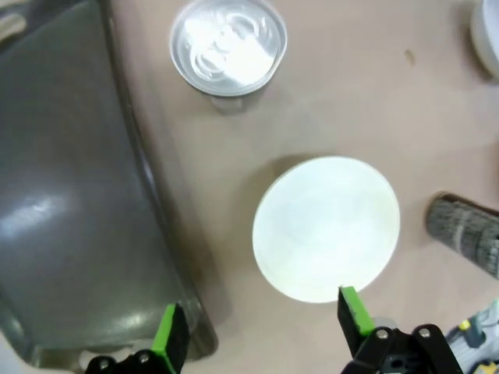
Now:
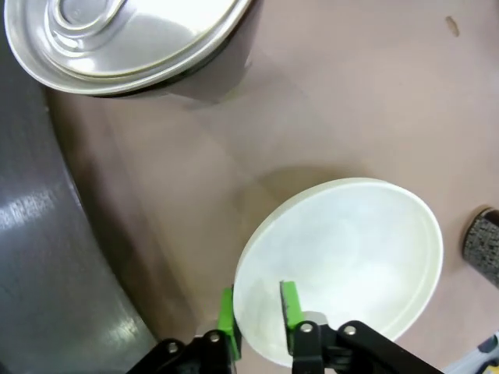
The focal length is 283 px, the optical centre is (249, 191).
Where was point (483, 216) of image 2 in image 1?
[441, 198]
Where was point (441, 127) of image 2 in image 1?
[401, 129]
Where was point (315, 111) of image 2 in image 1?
[308, 118]
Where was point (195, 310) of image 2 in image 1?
[220, 264]
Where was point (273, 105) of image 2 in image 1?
[280, 114]
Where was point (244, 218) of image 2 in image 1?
[259, 191]
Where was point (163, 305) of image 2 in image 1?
[195, 261]
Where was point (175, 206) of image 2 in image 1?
[211, 182]
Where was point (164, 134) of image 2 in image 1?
[207, 131]
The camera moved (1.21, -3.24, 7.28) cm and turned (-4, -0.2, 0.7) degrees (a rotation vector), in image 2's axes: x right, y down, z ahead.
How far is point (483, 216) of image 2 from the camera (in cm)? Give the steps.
In image 1: (441, 198)
Lens distortion: too large to triangulate
Depth ≈ 16.4 cm
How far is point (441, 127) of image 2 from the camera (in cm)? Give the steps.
In image 1: (401, 129)
Lens distortion: too large to triangulate
Depth ≈ 15.6 cm
